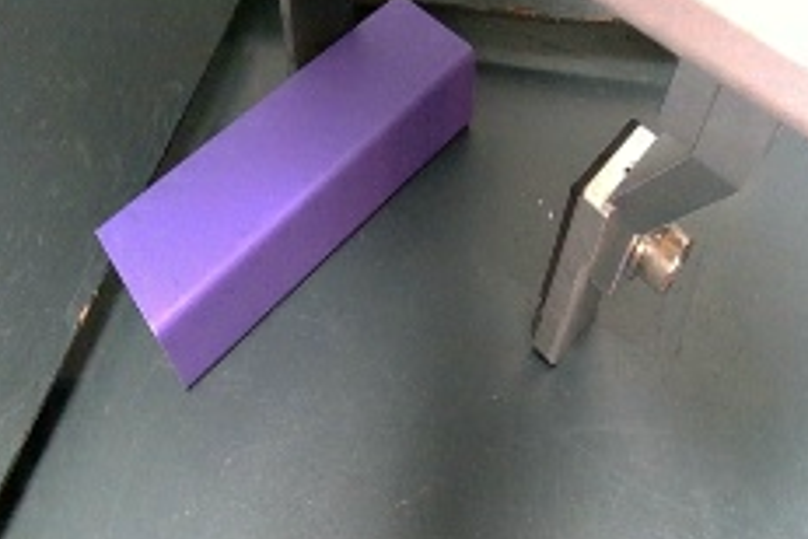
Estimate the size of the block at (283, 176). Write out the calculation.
Actual span ≈ 9.9 cm
Edge pixels: (142, 310), (442, 27)
Span in pixels = √((442 - 142)² + (310 - 27)²) = 412 px
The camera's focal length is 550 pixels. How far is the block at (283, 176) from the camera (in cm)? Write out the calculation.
Depth = focal length · actual span / span in pixels = 550 · 9.9 / 412 = 13.2 cm
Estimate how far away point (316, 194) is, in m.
0.13
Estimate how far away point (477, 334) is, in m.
0.14
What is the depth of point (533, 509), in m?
0.12
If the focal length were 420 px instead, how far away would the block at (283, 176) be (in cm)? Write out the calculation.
Depth = focal length · actual span / span in pixels = 420 · 9.9 / 412 = 10.1 cm
